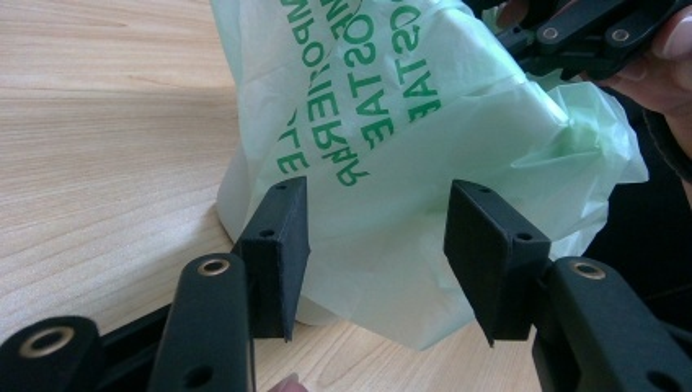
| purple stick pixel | Not in frame. |
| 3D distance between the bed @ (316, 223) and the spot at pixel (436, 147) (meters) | Bed not visible. |
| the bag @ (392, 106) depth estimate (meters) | 0.112 |
